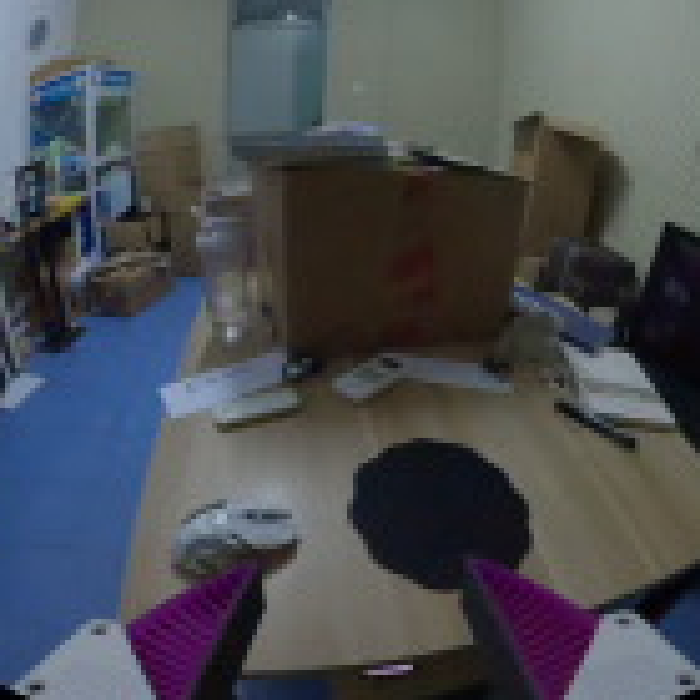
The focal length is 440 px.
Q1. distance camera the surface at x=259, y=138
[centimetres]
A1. about 60.4 cm

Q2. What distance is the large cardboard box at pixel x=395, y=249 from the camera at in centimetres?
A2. about 67.1 cm

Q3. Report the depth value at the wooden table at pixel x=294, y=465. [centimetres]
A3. about 50.8 cm

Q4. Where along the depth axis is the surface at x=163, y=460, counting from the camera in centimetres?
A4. about 50.6 cm

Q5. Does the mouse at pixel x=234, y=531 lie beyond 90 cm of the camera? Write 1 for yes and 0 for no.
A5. 0

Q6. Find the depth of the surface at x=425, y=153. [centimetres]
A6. about 71.5 cm

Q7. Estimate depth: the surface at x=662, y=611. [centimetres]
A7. about 53.9 cm

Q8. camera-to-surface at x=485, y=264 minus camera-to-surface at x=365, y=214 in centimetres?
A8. about 9.9 cm

